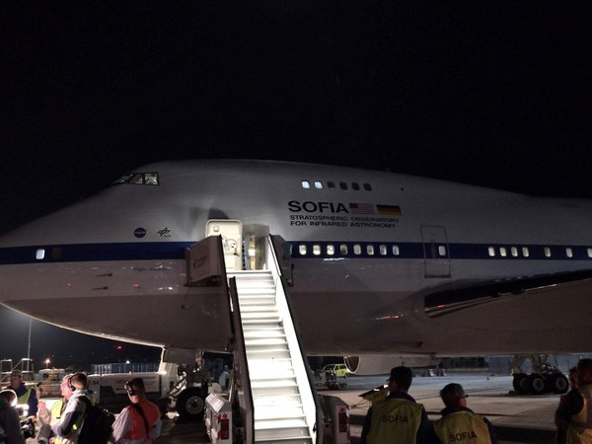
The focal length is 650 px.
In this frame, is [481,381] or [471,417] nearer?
[471,417]

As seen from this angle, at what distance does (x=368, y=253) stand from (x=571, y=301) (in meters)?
3.39

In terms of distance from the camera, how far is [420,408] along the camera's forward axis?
4174mm

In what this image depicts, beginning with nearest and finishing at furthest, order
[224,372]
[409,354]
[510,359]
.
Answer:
[409,354], [224,372], [510,359]

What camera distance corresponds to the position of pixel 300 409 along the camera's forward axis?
7.44 metres

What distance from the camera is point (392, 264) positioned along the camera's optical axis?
1122 cm

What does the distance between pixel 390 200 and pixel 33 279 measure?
6.19 m

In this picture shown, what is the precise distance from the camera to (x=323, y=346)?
1126 cm

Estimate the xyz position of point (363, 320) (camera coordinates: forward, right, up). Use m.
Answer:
(11.04, 1.16, -1.68)

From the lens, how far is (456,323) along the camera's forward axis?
11.2 m

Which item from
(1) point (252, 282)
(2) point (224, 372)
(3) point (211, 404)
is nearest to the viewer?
(3) point (211, 404)

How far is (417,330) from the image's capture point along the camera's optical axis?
11360mm

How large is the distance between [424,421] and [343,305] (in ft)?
22.0

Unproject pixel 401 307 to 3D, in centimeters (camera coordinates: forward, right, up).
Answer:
(1118, 182, -148)

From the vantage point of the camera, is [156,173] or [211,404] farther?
[156,173]

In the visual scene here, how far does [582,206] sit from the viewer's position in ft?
44.9

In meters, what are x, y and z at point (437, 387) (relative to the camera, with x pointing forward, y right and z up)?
(25.66, 5.64, -6.59)

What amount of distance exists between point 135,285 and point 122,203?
59.1 inches

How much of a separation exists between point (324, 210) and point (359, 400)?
32.9 ft

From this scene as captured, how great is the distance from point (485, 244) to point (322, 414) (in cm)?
628

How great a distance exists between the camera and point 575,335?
458 inches

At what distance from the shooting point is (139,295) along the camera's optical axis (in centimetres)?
1018
